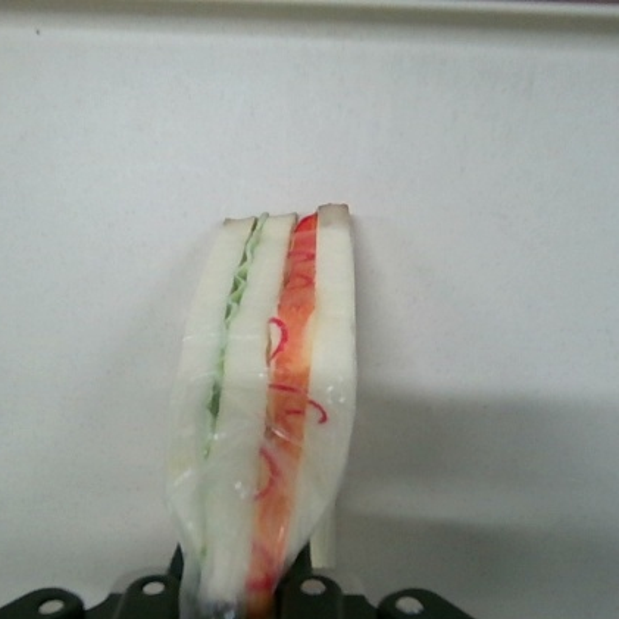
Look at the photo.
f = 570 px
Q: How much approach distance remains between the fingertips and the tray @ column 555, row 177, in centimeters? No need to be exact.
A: 6 centimeters
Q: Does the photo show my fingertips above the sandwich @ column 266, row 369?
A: no
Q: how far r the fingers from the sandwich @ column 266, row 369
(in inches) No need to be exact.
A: 2 inches
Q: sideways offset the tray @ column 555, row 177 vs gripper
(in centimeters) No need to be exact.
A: right by 11 centimeters
